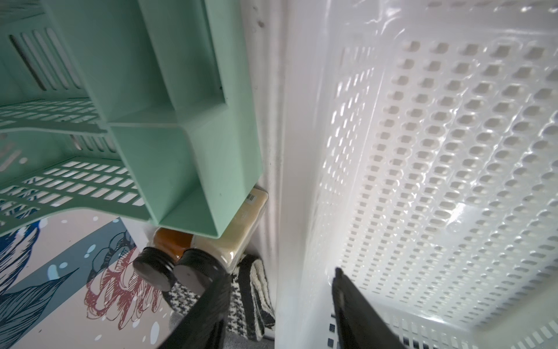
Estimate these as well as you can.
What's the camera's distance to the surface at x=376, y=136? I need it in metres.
0.163 metres
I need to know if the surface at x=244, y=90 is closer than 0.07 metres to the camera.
no
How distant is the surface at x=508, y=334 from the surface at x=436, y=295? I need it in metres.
0.071 metres
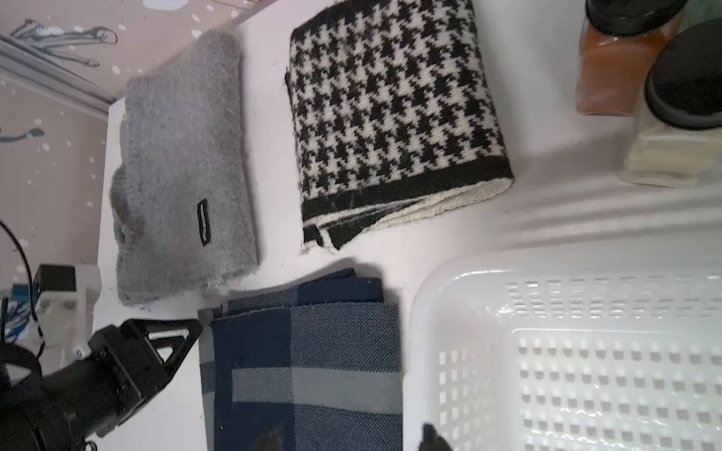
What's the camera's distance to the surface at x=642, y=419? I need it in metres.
0.233 metres
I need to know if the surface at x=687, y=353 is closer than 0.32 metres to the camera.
yes
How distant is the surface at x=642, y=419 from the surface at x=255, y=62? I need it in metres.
0.505 metres
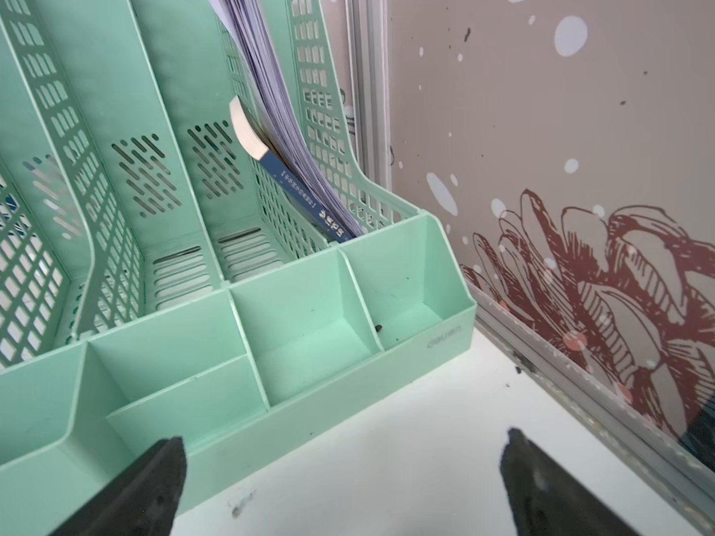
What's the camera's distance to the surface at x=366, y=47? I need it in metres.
0.431 metres
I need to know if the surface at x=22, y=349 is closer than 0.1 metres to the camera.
no
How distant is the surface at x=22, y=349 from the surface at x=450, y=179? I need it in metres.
0.434 metres
